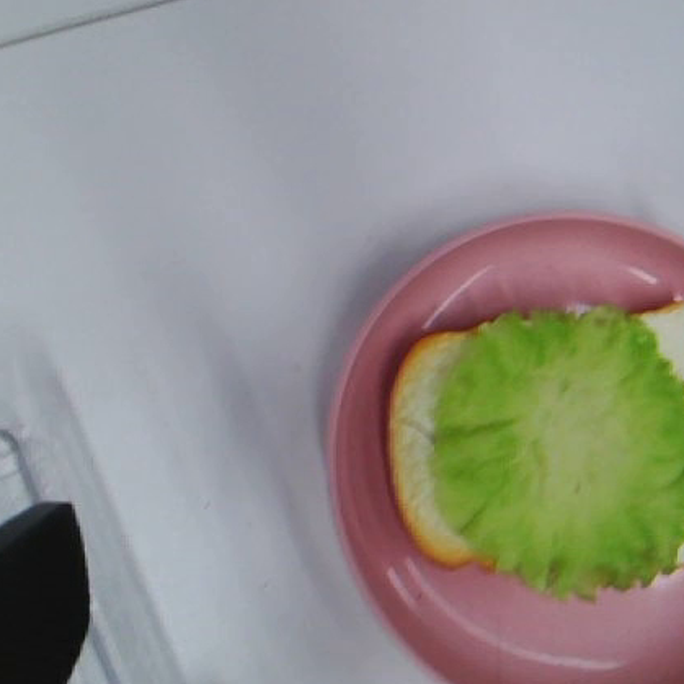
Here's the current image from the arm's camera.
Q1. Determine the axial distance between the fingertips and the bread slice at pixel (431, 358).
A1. 19.1 centimetres

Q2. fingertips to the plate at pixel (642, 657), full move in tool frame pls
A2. right 9.9 centimetres; down 16.4 centimetres; forward 16.0 centimetres

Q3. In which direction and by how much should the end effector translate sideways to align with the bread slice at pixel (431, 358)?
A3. right 1.3 centimetres

